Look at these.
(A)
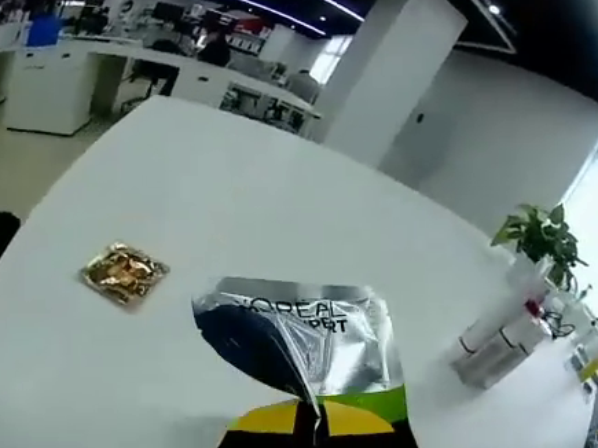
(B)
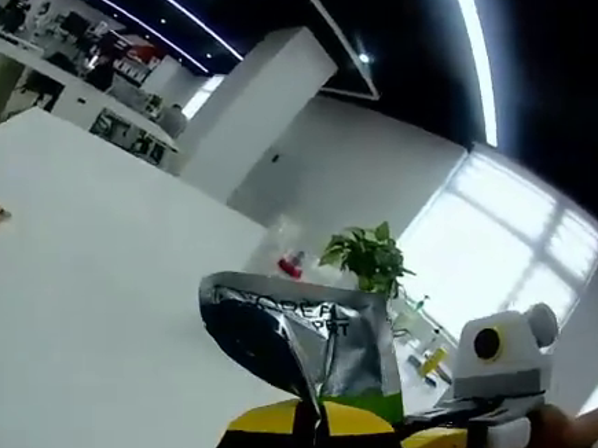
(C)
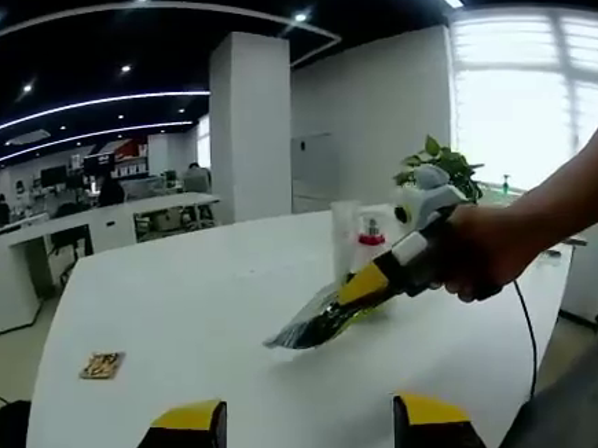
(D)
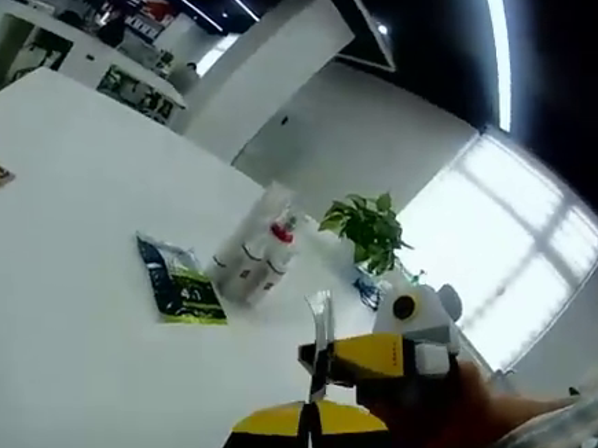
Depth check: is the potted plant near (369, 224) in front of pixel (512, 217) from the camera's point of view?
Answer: Yep.
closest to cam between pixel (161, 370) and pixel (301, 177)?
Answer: pixel (161, 370)
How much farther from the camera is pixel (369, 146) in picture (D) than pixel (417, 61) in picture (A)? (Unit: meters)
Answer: 0.63
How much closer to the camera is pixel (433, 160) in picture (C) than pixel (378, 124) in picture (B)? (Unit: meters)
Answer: 2.13
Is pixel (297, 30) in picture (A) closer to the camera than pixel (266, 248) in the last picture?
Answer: Nope.
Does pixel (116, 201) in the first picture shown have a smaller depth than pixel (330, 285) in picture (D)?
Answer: Yep.
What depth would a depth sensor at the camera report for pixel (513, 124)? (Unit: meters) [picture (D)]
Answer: 2.12
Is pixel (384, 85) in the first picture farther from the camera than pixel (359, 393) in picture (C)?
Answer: Yep.
